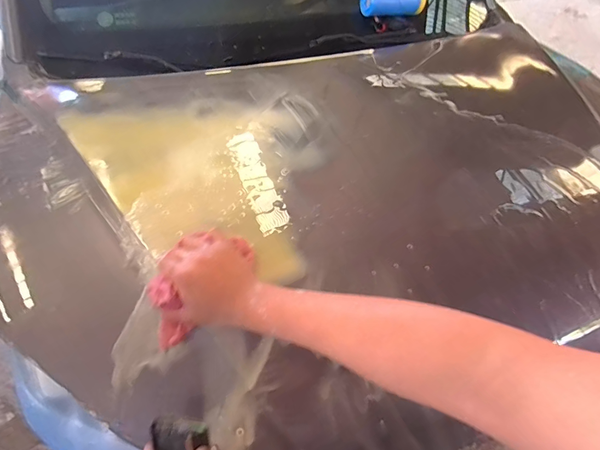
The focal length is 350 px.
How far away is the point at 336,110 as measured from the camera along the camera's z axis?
71.3 centimetres

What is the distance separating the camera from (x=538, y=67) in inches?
42.95

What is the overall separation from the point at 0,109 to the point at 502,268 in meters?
1.038

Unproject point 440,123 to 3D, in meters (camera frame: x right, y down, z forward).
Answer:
(0.272, -0.197, 0.694)

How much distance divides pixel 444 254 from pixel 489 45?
0.974 meters

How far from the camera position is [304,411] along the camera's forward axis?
1.440ft

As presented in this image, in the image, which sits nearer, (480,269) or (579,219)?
(480,269)

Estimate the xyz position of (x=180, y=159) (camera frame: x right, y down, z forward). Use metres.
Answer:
(-0.203, -0.109, 0.584)

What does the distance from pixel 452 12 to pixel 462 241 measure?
1.849m

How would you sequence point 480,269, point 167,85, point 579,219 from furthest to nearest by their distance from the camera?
point 167,85, point 579,219, point 480,269

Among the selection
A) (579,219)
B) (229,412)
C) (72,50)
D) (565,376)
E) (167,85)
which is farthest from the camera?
(72,50)

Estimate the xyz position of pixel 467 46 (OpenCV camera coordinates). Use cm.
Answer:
(57.3, -60.9, 124.1)

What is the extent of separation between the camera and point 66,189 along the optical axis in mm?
560

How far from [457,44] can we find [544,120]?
0.392 meters

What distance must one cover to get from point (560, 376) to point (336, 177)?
40.4cm

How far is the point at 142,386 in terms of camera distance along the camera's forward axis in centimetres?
44.0

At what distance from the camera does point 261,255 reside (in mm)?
501

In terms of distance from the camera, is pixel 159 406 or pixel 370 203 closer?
pixel 159 406

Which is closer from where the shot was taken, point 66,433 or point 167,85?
point 66,433

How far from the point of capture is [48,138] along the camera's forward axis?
621 mm

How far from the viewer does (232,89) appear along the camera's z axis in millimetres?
733

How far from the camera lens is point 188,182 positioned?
55.6 cm

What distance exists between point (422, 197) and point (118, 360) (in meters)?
0.520
